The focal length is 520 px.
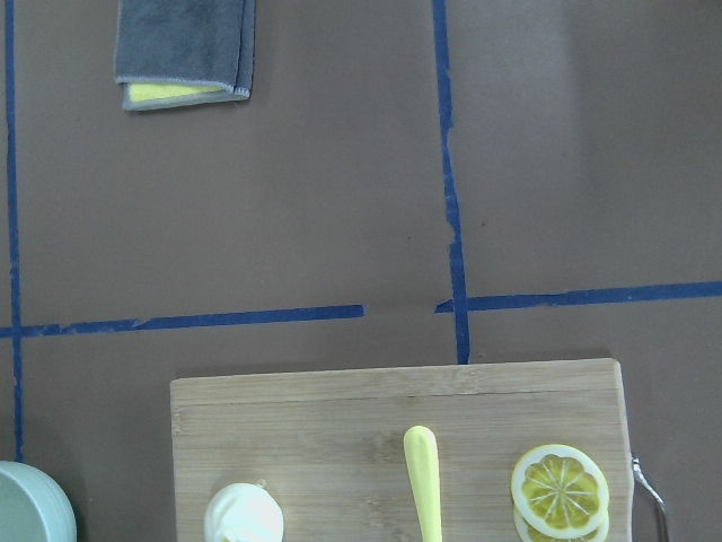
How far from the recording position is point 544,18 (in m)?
0.380

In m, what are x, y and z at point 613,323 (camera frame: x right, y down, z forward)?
(0.172, 0.037, 0.358)

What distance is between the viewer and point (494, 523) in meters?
0.352

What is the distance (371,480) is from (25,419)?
32.3 cm

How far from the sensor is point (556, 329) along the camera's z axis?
14.41 inches

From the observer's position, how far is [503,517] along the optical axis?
1.150 feet

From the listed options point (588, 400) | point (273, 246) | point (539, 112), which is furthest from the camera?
point (273, 246)

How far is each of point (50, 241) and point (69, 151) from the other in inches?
3.24

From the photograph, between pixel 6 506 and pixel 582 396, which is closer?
pixel 582 396

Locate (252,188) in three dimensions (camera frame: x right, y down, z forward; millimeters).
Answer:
(-90, -66, 426)

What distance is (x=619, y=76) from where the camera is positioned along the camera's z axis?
0.366 m

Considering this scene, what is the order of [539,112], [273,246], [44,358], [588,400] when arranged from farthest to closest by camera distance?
[44,358] > [273,246] > [539,112] > [588,400]

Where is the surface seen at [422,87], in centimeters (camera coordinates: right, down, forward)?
(4.6, -13.9, 39.8)

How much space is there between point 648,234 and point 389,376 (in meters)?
0.203

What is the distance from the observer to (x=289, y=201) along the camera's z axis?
41.8cm

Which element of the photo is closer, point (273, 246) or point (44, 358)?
point (273, 246)

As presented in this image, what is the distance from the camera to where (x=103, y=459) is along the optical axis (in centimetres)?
44.5

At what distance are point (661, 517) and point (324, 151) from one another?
0.351 m

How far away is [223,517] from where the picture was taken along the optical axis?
0.362 metres

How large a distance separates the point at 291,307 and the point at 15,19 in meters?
0.392

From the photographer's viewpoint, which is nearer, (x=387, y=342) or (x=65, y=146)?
(x=387, y=342)

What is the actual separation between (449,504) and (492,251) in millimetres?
179

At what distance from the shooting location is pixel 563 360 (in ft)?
1.163
